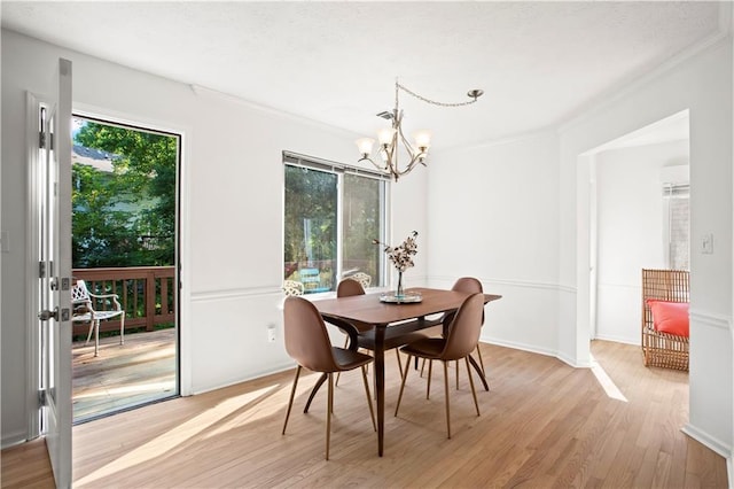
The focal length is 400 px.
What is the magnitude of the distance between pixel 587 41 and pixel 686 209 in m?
3.10

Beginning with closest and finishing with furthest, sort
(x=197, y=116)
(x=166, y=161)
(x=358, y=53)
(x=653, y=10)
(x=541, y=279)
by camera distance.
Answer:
(x=653, y=10) → (x=358, y=53) → (x=197, y=116) → (x=541, y=279) → (x=166, y=161)

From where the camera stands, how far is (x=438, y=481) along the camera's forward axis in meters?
2.03

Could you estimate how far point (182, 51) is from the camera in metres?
2.57

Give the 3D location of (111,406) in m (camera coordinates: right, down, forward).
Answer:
(-1.89, 1.20, 3.00)

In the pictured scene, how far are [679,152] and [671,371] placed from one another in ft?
7.98

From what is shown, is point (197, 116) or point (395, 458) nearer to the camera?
point (395, 458)

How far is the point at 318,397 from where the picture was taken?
10.2 feet

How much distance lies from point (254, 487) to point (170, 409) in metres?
1.24

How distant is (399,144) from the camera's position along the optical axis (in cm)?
500

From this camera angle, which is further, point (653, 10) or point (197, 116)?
point (197, 116)

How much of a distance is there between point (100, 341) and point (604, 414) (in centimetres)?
542

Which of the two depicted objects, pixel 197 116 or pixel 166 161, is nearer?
pixel 197 116

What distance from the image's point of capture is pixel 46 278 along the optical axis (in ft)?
7.43

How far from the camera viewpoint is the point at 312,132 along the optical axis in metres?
4.10

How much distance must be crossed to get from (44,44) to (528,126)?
4.07 metres

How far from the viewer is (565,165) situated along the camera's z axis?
416 cm

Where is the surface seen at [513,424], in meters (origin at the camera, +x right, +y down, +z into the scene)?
(0.97, 1.19, 2.68)

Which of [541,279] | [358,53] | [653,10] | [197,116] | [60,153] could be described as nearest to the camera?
[60,153]

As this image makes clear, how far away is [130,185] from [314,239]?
121 inches

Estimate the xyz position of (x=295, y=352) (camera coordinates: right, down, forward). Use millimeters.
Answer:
(-425, 643, 2396)

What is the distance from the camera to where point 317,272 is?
4285 millimetres

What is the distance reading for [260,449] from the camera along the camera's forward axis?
234cm
